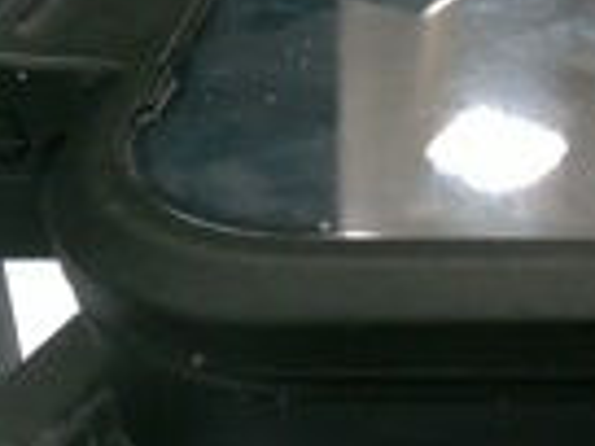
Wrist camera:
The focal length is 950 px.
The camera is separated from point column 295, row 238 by 2.2 inches.
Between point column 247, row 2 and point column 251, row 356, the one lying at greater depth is point column 247, row 2.
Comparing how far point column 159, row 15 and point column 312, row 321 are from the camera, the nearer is point column 312, row 321.
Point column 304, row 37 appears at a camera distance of 2.9 inches.
